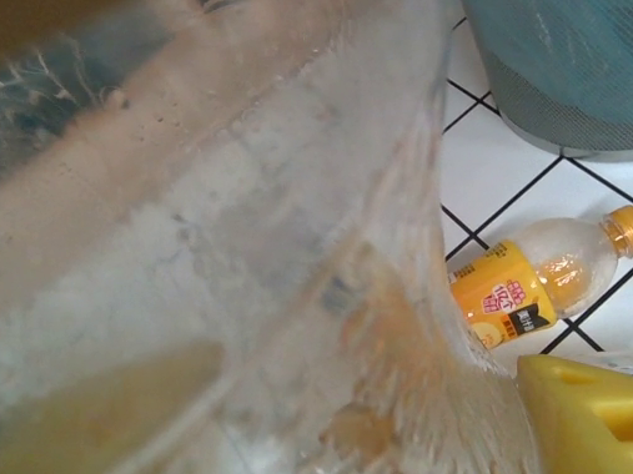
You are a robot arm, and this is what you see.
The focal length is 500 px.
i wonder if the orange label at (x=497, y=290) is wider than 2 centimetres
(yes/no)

yes

